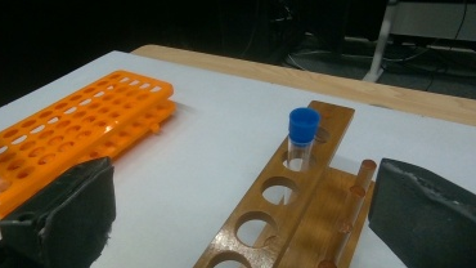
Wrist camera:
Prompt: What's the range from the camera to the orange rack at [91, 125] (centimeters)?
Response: about 32 cm

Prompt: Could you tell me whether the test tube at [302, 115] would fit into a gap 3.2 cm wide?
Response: yes

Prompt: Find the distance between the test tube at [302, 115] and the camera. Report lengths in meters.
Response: about 0.16 m

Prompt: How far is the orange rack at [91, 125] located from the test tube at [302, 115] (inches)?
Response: about 10 in

